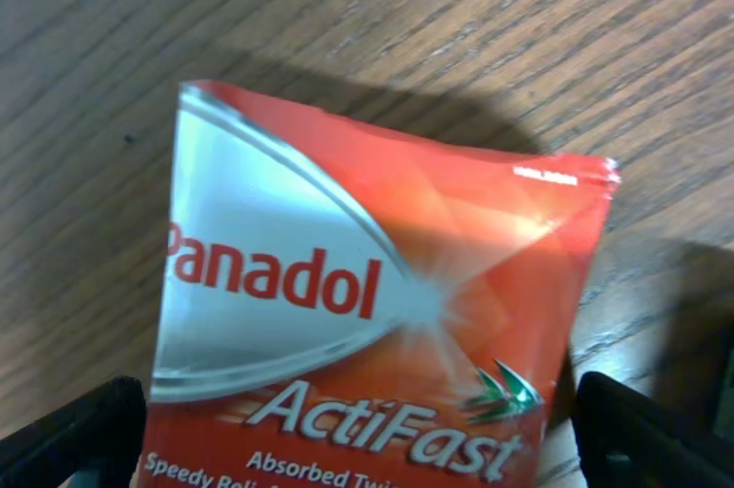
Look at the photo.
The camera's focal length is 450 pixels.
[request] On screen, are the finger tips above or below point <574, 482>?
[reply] above
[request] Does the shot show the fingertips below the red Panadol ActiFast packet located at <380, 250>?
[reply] yes
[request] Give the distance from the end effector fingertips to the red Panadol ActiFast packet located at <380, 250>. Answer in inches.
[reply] 1.6
